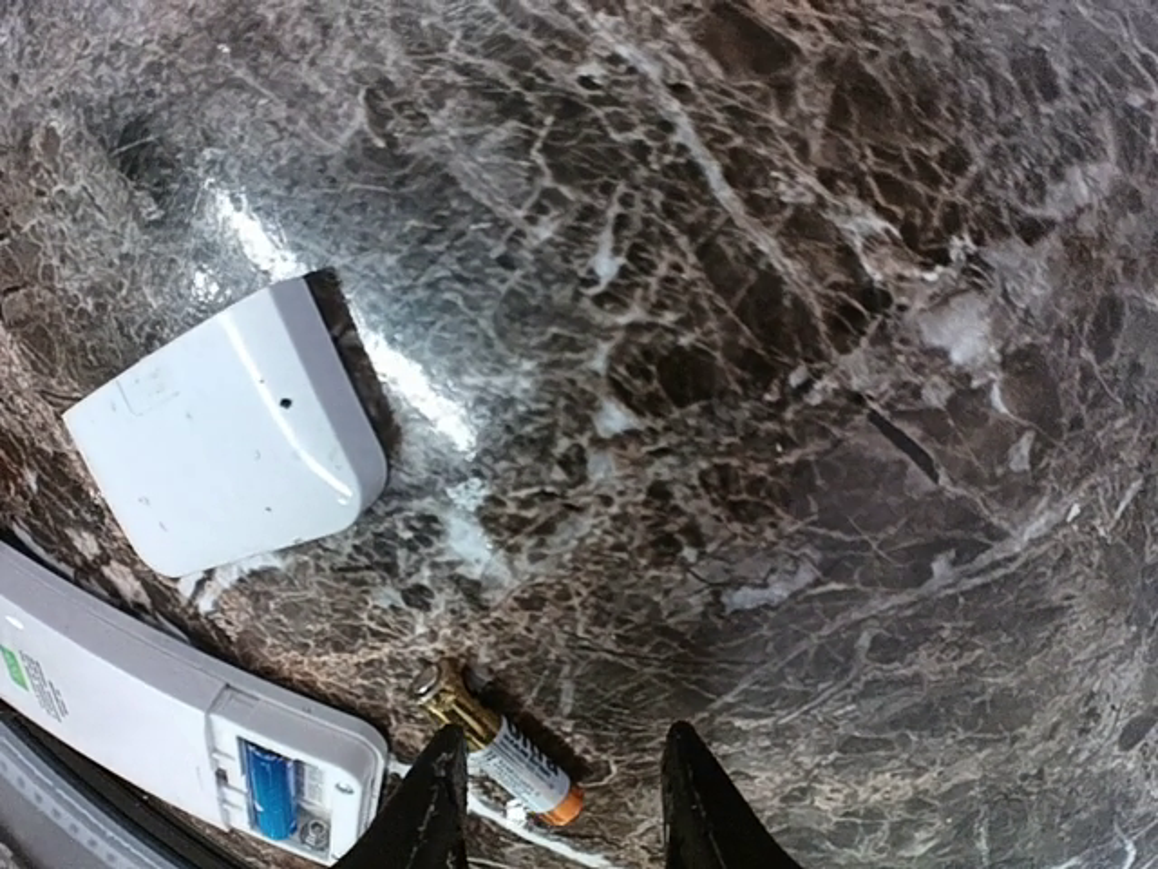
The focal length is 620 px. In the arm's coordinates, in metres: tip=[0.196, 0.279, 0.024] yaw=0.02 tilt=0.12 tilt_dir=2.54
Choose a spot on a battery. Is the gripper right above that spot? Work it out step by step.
Battery: pixel (503, 752)
Where the gripper would land: (571, 697)
Error right in the image ≈ -0.012 m
Error up in the image ≈ -0.007 m
Image right, in the arm's axes = (cos(yaw), sin(yaw)) = (cos(0.02), sin(0.02)) = (1.000, 0.020)
Image up, in the arm's axes = (-sin(yaw), cos(yaw)) = (-0.020, 1.000)
Move = error right · image right + error up · image up = -0.012 · (1.000, 0.020) + (-0.007) · (-0.020, 1.000) = (-0.012, -0.007) m
Goal = tip + move = (0.196, 0.279) + (-0.012, -0.007) = (0.184, 0.272) m
Length of the move = √((-0.012)² + (-0.007)²) = 0.014 m
Lined up (within 0.02 m)? 0.014 < 0.02, so yes
